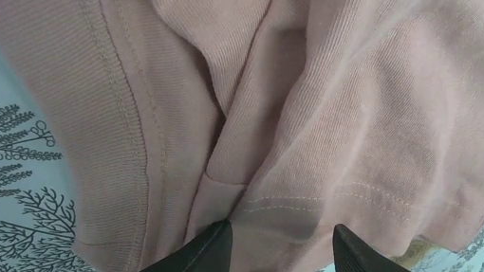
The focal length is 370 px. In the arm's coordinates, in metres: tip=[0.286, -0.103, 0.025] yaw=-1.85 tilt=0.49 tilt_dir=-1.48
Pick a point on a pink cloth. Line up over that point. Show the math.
Pink cloth: pixel (292, 96)
Going straight down, the gripper lands at: (278, 230)
Error right in the picture ≈ 0.003 m
Error up in the picture ≈ 0.060 m
Picture right, in the arm's axes = (cos(yaw), sin(yaw)) = (cos(-1.85), sin(-1.85)) = (-0.276, -0.961)
Picture up, in the arm's axes = (-sin(yaw), cos(yaw)) = (0.961, -0.276)
Move = error right × picture right + error up × picture up = 0.003 × (-0.276, -0.961) + 0.060 × (0.961, -0.276) = (0.057, -0.019) m
Goal = tip + move = (0.286, -0.103) + (0.057, -0.019) = (0.343, -0.122) m
Distance to move = √(0.057² + (-0.019)²) = 0.060 m
Lined up before moving (within 0.02 m)? 0.060 ≥ 0.02, so no
